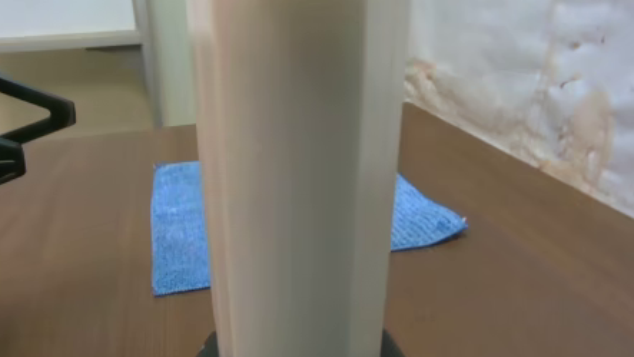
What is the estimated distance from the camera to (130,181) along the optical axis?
613 millimetres

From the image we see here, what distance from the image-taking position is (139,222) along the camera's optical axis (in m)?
0.508

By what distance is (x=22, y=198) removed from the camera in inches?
22.61

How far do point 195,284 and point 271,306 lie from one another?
0.362 meters

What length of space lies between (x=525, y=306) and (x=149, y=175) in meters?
0.481

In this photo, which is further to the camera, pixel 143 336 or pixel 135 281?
pixel 135 281

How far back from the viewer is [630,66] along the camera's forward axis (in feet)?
1.659

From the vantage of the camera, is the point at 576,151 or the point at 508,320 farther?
the point at 576,151

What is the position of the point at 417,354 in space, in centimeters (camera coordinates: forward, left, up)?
(33.6, -7.2, -12.7)

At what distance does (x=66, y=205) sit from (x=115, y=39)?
88.0cm

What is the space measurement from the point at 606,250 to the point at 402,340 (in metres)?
0.241

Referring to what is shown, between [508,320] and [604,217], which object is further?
[604,217]

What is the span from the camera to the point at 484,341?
34.7 cm

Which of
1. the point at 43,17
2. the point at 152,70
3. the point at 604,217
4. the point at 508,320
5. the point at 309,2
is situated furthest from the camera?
the point at 152,70

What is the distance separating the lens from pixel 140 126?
1.461m

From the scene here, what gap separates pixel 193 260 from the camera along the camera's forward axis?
43.4 cm

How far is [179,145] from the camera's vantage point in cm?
73.8

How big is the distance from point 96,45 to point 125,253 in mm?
1020

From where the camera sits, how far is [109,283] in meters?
0.408

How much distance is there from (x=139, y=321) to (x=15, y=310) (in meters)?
0.113

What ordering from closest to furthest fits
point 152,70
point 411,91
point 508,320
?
point 508,320 < point 411,91 < point 152,70

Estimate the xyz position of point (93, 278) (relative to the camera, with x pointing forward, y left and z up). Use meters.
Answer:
(0.413, 0.203, -0.091)

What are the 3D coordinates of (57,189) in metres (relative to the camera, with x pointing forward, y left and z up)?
(0.595, 0.338, -0.015)
